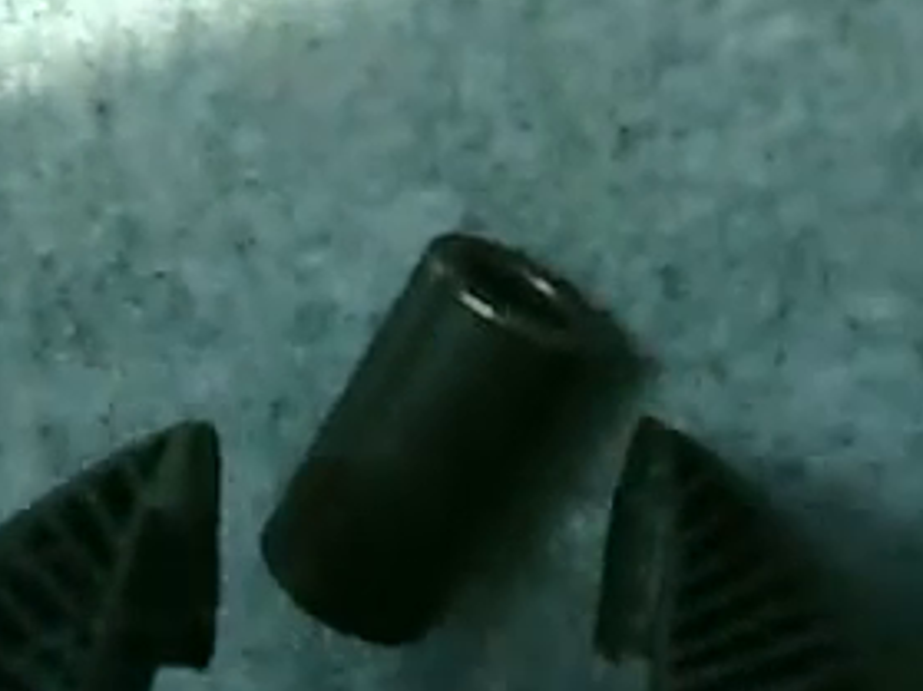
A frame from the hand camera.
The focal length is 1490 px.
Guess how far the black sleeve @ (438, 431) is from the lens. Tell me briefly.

0.125 m, roughly.

